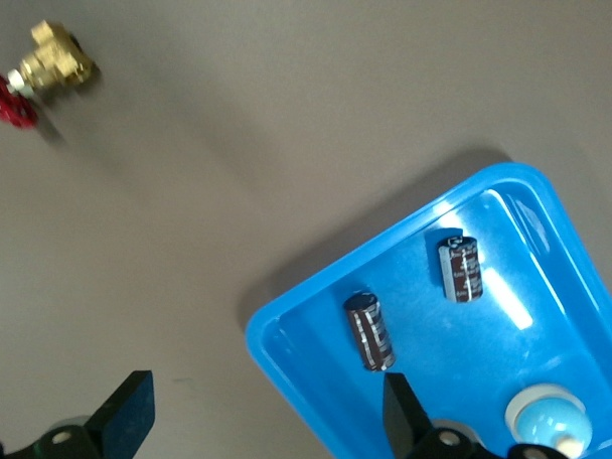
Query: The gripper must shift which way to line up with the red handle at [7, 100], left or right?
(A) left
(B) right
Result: (A)
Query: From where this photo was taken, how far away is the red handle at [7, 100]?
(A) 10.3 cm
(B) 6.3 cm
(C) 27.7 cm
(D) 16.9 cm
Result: (C)
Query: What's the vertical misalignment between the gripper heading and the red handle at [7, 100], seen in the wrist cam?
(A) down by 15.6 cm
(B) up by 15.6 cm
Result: (B)
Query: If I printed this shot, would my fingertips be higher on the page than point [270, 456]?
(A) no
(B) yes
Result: (B)
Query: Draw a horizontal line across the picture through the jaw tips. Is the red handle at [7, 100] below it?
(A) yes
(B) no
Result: (B)
